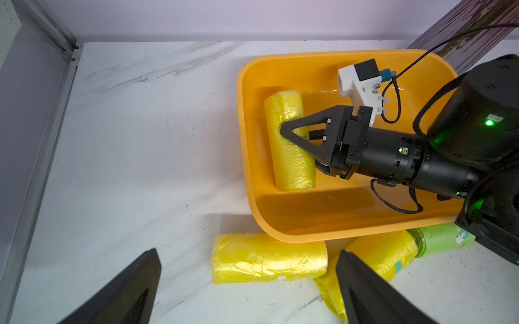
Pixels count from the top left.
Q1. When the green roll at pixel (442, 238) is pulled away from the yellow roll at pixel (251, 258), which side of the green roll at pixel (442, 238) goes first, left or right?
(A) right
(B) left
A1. A

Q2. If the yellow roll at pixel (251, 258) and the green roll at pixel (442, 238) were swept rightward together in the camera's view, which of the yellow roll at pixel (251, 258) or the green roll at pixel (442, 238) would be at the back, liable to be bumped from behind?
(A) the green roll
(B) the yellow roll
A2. B

